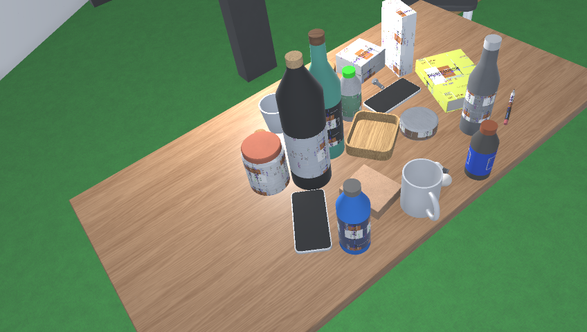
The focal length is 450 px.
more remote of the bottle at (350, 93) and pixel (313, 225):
the bottle at (350, 93)
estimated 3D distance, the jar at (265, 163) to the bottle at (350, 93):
27.9 cm
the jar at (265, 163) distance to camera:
88.5 cm
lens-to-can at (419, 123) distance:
99.7 cm
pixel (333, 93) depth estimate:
87.4 cm
